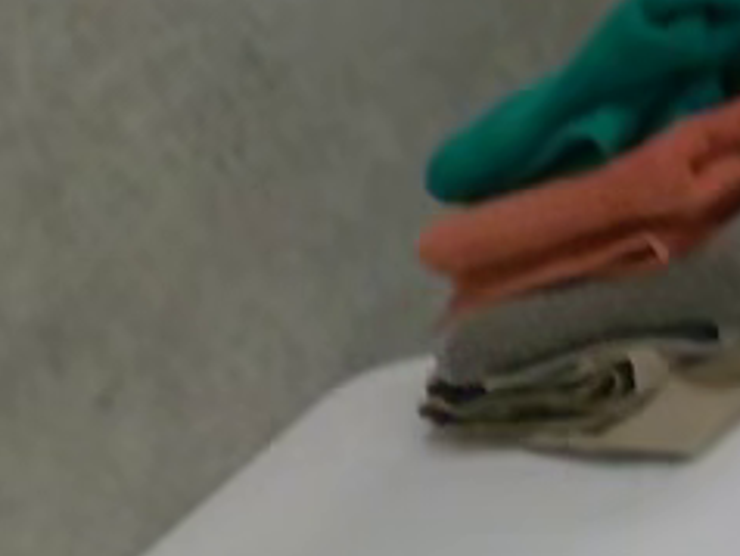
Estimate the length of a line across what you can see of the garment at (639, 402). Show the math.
True size ≈ 5.4 cm
Edges: (625, 350), (654, 455)
Apparent size = √((654 - 625)² + (455 - 350)²) = 109 px
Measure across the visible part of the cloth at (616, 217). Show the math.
True size ≈ 5.4 cm
Edges: (597, 168), (636, 266)
Apparent size = √((636 - 597)² + (266 - 168)²) = 105 px
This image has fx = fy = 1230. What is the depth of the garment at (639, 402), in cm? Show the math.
Depth = focal length × true size / apparent size = 1230 × 5.4 / 109 = 60.9 cm
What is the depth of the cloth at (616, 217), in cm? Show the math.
Depth = focal length × true size / apparent size = 1230 × 5.4 / 105 = 63.3 cm
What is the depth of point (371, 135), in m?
1.111
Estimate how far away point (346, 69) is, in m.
1.100
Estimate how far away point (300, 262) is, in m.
1.017
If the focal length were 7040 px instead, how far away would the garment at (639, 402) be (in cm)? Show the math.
Depth = focal length × true size / apparent size = 7040 × 5.4 / 109 = 348.8 cm
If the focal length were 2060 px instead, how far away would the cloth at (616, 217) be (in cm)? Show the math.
Depth = focal length × true size / apparent size = 2060 × 5.4 / 105 = 105.9 cm
